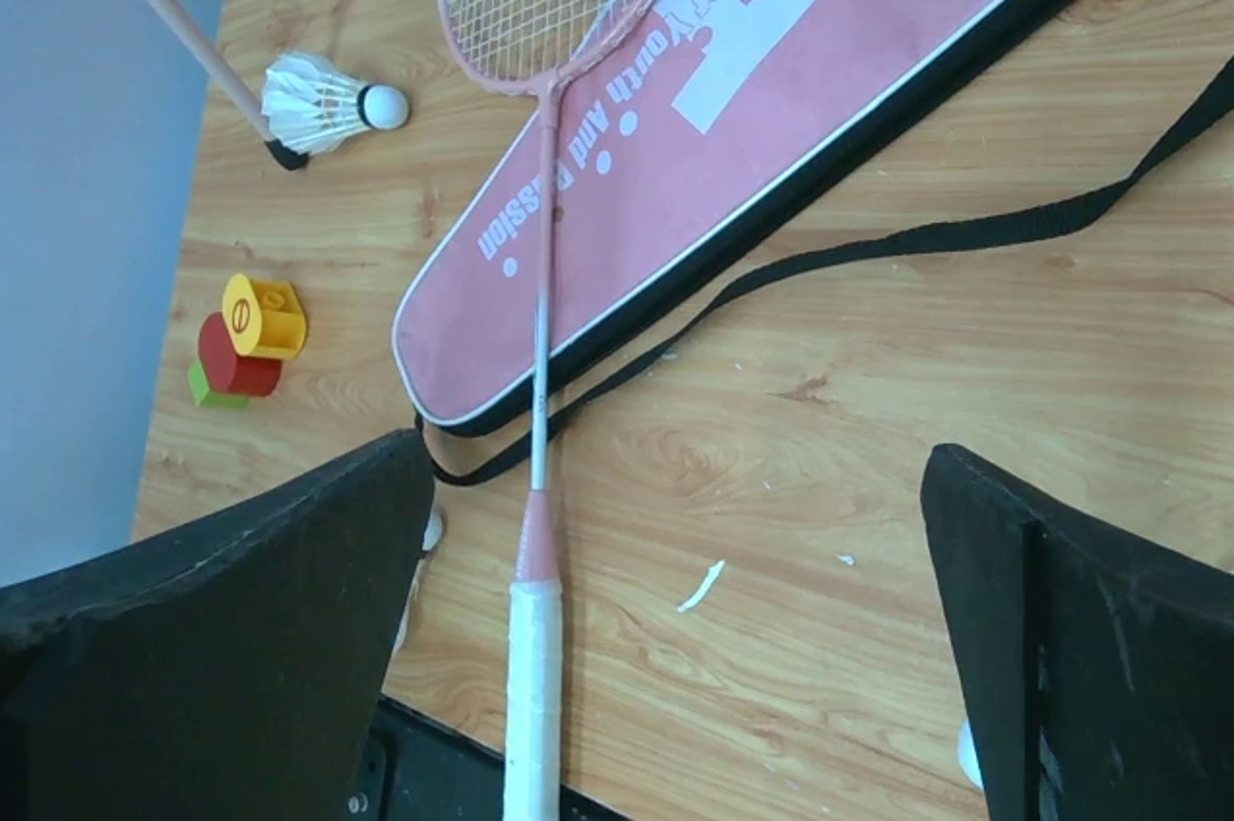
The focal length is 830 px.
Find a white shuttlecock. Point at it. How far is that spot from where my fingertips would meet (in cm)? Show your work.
Where the fingertips would meet: at (673, 452), depth ≈ 14.9 cm
White shuttlecock: at (324, 105), depth ≈ 51.8 cm
Ahead = object depth - fingertip depth = 51.8 - 14.9 = 36.9 cm
Right of the fingertips ≈ -23.4 cm
Down from the fingertips ≈ -17.2 cm
Distance = √(ahead² + right² + down²) = √(36.9² + (-23.4)² + (-17.2)²) = 47.0 cm
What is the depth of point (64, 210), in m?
0.64
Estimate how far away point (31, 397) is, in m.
0.63
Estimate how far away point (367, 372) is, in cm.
52.1
